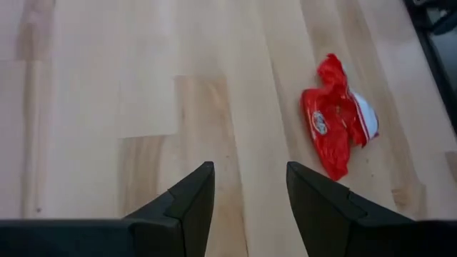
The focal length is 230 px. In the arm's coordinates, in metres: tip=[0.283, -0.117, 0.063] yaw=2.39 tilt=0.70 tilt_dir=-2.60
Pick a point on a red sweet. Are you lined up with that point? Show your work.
Red sweet: pixel (335, 128)
Going straight down, the gripper lands at: (223, 184)
Gap right in the picture ~ 0.086 m
Gap up in the picture ~ 0.042 m
Picture right, in the arm's axes = (cos(yaw), sin(yaw)) = (cos(2.39), sin(2.39)) = (-0.731, 0.683)
Picture up, in the arm's axes = (-sin(yaw), cos(yaw)) = (-0.683, -0.731)
Move = gap right * picture right + gap up * picture up = 0.086 * (-0.731, 0.683) + 0.042 * (-0.683, -0.731) = (-0.092, 0.028) m
New position = tip + move = (0.283, -0.117) + (-0.092, 0.028) = (0.191, -0.089) m
Distance to move = sqrt((-0.092)**2 + 0.028**2) = 0.096 m
Lined up (within 0.02 m)? 0.096 >= 0.02, so no
